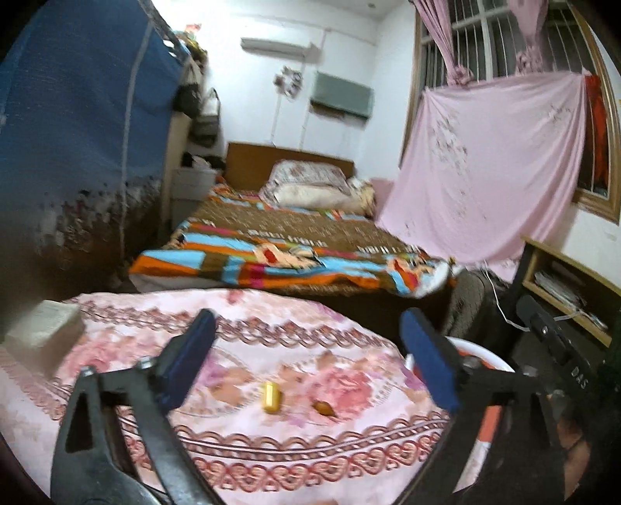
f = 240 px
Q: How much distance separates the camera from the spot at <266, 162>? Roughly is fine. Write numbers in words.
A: Two hundred thirty-nine centimetres.
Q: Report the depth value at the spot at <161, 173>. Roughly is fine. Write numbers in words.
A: One hundred fifty-two centimetres.
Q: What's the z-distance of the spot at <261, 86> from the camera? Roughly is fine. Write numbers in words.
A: Two hundred seventeen centimetres.
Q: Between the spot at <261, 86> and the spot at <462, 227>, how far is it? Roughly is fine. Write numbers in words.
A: Two hundred forty centimetres.
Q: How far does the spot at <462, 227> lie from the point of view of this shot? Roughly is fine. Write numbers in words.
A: One hundred eighteen centimetres.
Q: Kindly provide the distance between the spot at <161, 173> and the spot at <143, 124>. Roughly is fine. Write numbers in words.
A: Fifty-five centimetres.
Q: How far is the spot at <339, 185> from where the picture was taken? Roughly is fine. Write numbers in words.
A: Two hundred fifteen centimetres.
